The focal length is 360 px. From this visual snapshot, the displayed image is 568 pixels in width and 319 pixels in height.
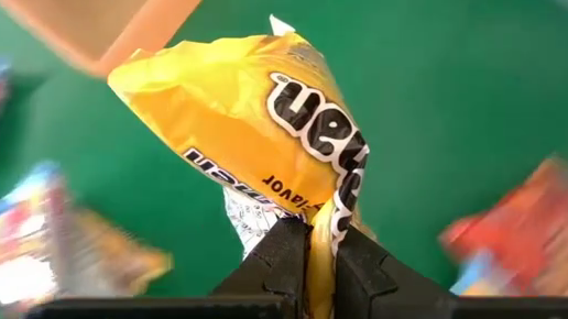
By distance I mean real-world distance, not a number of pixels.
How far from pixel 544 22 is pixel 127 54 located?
38.1cm

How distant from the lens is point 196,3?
36.0cm

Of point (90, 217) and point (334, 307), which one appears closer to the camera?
point (334, 307)

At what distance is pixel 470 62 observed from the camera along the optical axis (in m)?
0.33

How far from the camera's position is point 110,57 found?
29.9 cm

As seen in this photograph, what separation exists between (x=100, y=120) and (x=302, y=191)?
1.125ft

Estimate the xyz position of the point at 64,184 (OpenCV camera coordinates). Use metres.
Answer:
(-0.225, 0.025, 0.358)

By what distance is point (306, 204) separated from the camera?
8.6 cm

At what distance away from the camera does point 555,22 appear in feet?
1.08

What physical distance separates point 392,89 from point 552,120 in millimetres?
140

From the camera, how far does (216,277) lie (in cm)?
32.6

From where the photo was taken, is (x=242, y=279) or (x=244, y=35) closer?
(x=242, y=279)

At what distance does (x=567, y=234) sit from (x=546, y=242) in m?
0.02

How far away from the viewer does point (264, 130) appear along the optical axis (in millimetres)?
80

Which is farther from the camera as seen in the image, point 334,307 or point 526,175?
point 526,175

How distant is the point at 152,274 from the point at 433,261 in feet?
0.81

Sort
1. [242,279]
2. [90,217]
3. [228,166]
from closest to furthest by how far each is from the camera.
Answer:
[242,279], [228,166], [90,217]

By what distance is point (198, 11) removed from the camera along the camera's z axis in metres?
0.37

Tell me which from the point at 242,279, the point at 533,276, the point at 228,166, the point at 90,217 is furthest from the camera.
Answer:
the point at 90,217

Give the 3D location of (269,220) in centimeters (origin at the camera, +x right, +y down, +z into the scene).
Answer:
(-0.4, 1.8, 10.3)

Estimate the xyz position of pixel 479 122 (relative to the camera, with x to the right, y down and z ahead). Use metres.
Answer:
(0.175, -0.033, 0.322)

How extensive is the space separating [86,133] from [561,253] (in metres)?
0.44

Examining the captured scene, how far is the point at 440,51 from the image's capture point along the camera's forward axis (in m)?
0.34
